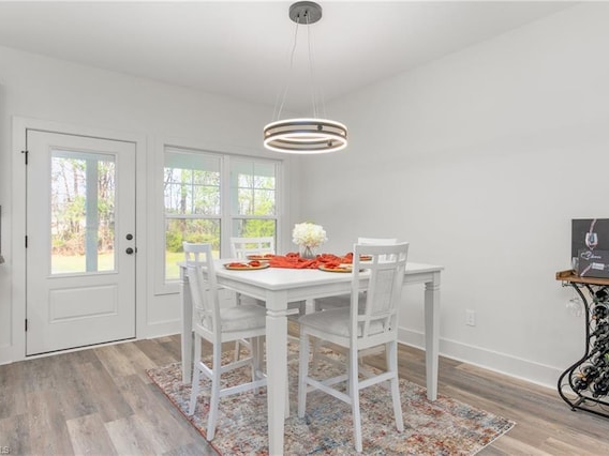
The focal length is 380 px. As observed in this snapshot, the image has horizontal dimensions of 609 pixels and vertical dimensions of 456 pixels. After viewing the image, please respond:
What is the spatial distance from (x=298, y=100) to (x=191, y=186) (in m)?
1.64

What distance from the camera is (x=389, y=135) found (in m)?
3.85

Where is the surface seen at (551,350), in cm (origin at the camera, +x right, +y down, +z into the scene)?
(176, 87, 268)

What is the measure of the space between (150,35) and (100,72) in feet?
3.19

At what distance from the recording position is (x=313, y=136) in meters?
2.68

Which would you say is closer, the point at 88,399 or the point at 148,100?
the point at 88,399

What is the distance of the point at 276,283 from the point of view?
5.99ft

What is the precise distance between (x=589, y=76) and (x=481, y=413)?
2.30 meters

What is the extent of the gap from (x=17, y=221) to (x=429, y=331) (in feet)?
11.2

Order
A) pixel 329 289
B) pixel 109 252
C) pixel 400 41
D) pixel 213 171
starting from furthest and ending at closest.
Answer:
pixel 213 171
pixel 109 252
pixel 400 41
pixel 329 289

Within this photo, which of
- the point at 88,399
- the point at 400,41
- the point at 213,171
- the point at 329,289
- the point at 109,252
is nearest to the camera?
the point at 329,289

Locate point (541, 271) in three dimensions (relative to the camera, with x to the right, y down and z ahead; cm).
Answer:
(173, 32, 274)

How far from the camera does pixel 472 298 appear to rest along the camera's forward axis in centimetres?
316

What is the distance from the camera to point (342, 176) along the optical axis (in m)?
4.41

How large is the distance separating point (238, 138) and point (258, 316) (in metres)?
2.74

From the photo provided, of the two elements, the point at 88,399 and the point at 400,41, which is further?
the point at 400,41

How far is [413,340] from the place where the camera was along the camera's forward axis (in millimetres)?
3590

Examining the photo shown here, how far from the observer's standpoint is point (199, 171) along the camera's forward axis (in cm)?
429

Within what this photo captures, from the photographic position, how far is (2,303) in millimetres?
3181

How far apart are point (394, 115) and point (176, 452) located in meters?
3.34

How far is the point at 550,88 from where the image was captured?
8.83ft

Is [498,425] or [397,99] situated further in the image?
[397,99]

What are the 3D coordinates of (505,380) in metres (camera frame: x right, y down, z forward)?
(1.49, 1.13, 2.79)
